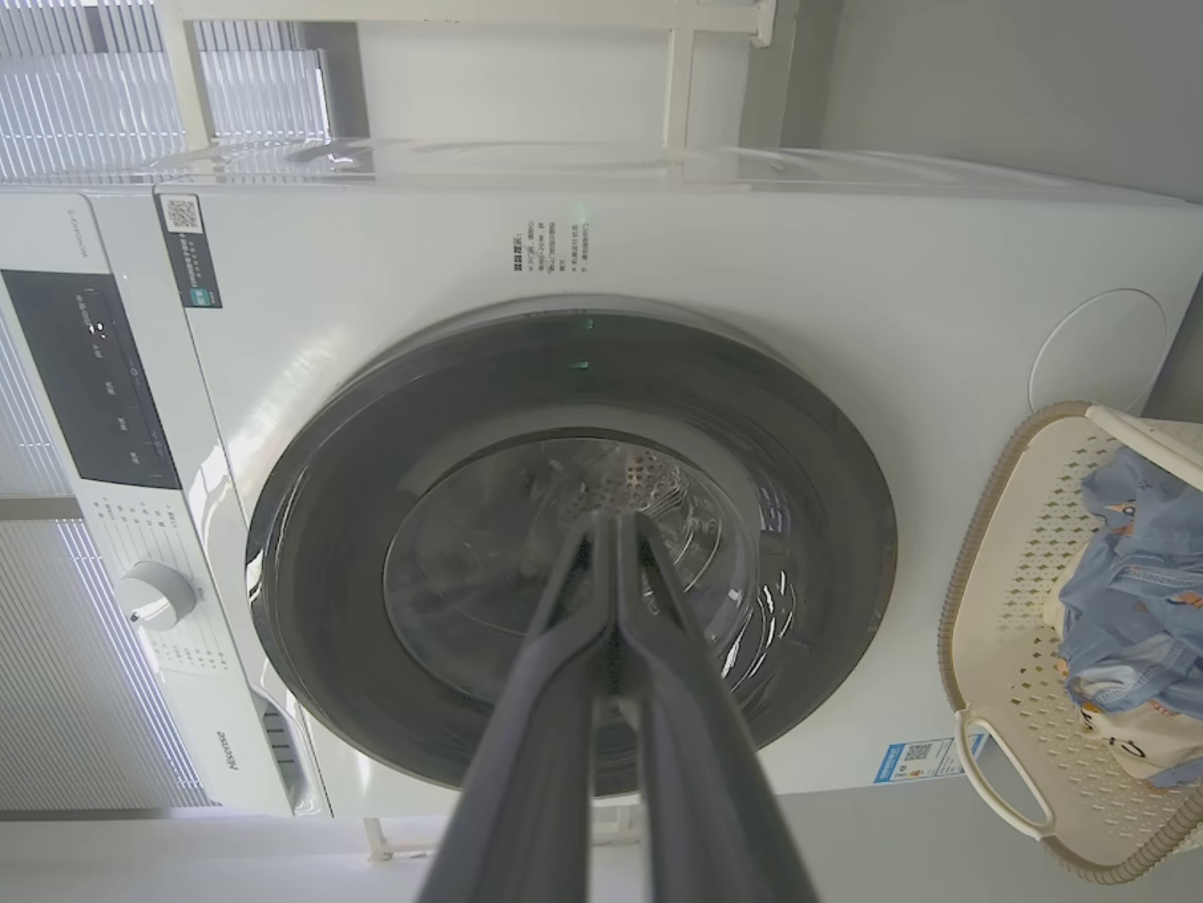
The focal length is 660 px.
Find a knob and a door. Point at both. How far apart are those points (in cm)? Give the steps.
Knob: at (153, 596), depth: about 49.6 cm
Door: at (838, 532), depth: about 47.5 cm
Gap across the image: about 51.7 cm
Depth gap = 49.6 - 47.5 = 2.1 cm
Total distance = sqrt(gap across the image^2 + depth gap^2) = sqrt(51.7^2 + 2.1^2) = 51.7 cm
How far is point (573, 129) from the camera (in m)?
1.229
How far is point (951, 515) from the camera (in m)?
0.527
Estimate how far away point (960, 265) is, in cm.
42.8
